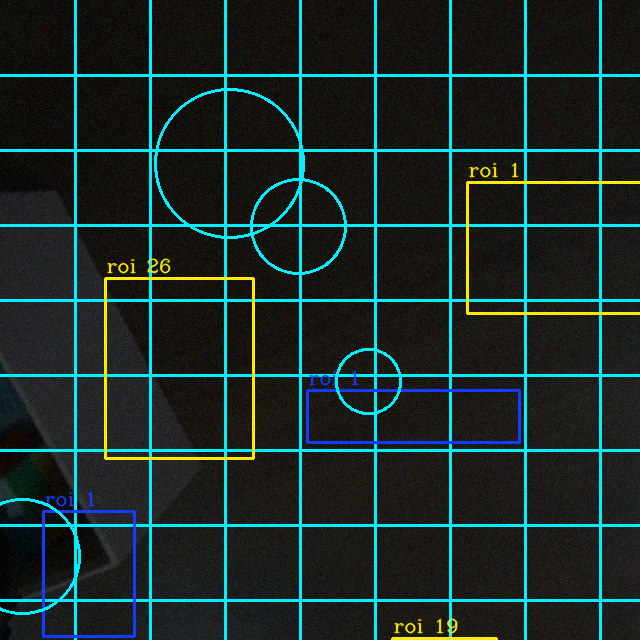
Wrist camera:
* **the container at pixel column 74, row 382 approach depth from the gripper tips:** 19.5 cm.
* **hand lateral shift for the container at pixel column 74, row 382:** Left 12.3 cm.
